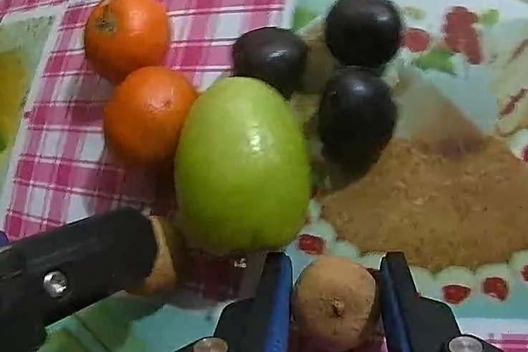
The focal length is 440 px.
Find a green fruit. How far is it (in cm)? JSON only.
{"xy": [243, 156], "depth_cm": 10.8}
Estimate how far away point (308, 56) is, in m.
0.150
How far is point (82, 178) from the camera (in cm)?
15.5
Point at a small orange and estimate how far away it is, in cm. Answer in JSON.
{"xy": [146, 110], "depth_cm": 12.1}
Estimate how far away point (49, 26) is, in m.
0.185
